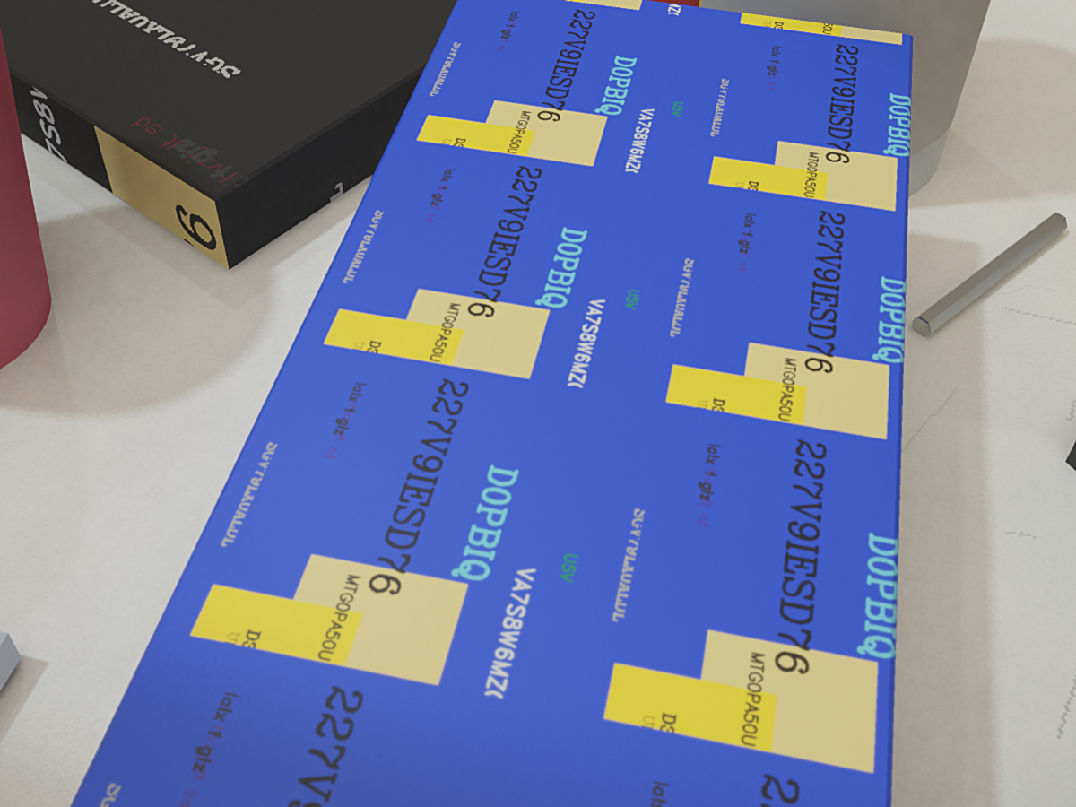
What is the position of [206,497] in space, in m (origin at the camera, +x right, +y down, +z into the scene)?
(-0.065, 0.019, 0.254)

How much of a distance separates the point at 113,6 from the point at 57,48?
0.072 ft

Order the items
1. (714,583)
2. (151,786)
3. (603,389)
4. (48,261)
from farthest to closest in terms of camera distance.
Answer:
(48,261), (603,389), (714,583), (151,786)

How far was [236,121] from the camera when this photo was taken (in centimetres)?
30.0

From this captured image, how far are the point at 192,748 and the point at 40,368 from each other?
0.147 m

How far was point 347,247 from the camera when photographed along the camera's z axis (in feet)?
0.704

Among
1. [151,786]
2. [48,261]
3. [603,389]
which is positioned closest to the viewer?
[151,786]

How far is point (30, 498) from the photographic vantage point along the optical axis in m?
0.252

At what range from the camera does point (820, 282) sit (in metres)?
0.211

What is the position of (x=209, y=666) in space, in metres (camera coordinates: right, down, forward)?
(-0.041, 0.033, 0.161)

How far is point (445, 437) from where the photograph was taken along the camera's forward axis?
18.7cm

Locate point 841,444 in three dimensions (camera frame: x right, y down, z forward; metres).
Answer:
(0.044, 0.006, 0.188)

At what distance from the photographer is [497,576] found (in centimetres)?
17.1

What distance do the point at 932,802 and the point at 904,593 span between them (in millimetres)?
42

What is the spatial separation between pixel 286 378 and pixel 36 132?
0.555 feet

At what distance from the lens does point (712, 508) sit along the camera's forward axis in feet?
0.589

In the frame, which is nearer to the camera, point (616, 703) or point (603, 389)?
point (616, 703)

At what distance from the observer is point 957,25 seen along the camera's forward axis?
0.284m

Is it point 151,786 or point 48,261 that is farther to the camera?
point 48,261

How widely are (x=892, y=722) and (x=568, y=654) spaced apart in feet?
0.134

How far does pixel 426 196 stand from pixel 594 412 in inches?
2.24

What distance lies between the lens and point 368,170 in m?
0.319

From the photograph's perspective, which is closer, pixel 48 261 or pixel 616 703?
pixel 616 703
